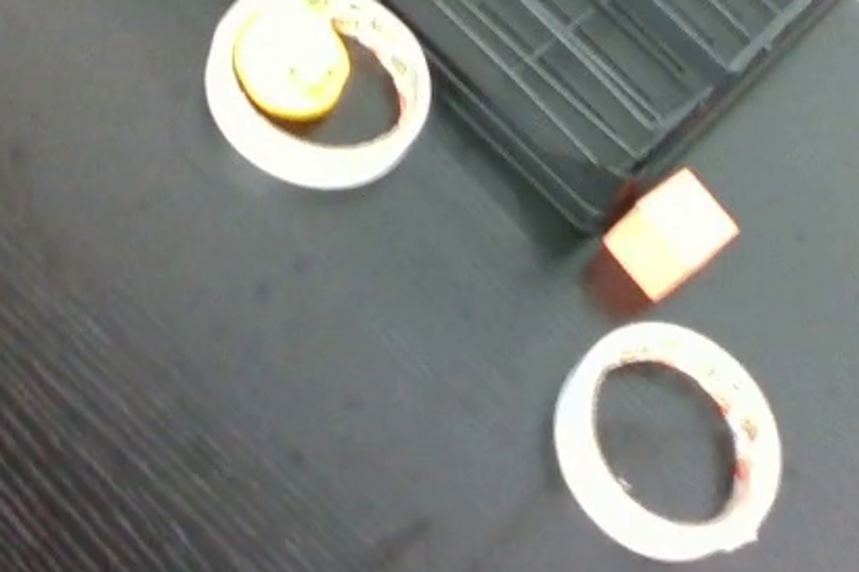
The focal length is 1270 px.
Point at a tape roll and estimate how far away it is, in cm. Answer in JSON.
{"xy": [646, 533], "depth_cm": 50.3}
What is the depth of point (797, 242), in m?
0.633
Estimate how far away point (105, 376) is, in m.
0.456
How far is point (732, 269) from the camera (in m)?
0.607
